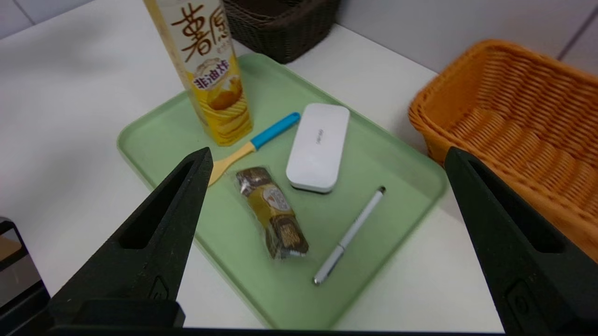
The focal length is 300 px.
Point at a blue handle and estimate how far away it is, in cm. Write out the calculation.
Pixel: (287, 122)
Edge pixels: (253, 145), (299, 113)
Size in pixels = √((299 − 253)² + (145 − 113)²) = 56 px
True size ≈ 7.7 cm
Depth = focal length × true size ÷ size in pixels = 300 × 7.7 ÷ 56 = 41.2 cm
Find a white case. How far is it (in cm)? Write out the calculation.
Pixel: (316, 152)
Edge pixels: (293, 142), (342, 151)
Size in pixels = √((342 − 293)² + (151 − 142)²) = 50 px
True size ≈ 6.0 cm
Depth = focal length × true size ÷ size in pixels = 300 × 6.0 ÷ 50 = 36.0 cm
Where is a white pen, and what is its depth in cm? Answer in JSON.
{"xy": [335, 255], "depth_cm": 31.6}
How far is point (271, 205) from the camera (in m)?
0.318
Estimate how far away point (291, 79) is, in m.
0.480
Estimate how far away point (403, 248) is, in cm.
32.6
